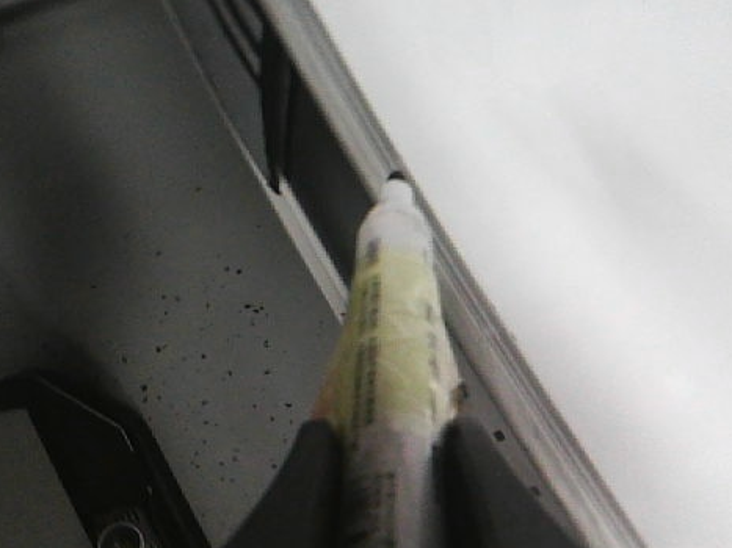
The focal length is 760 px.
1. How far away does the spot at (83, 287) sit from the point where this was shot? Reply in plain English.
114.1 cm or so.
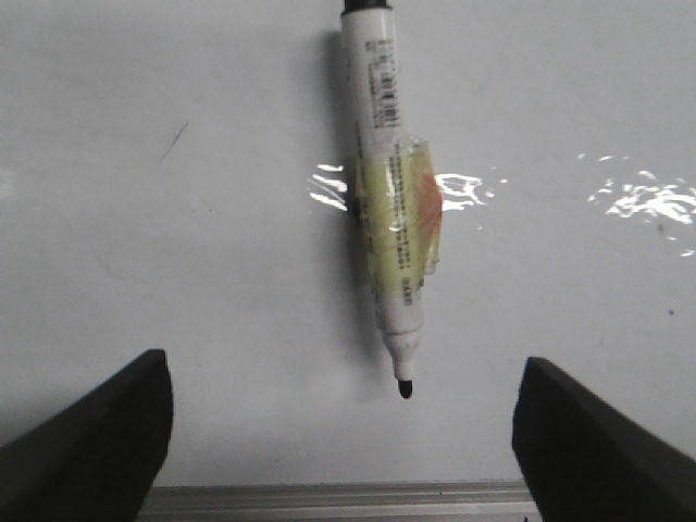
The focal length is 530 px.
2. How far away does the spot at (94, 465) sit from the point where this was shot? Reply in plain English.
8.1 cm or so.
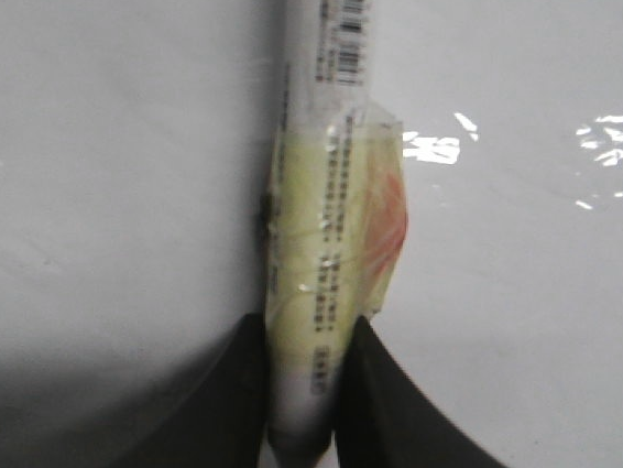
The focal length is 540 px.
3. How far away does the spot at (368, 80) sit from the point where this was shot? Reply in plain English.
8.9 cm or so.
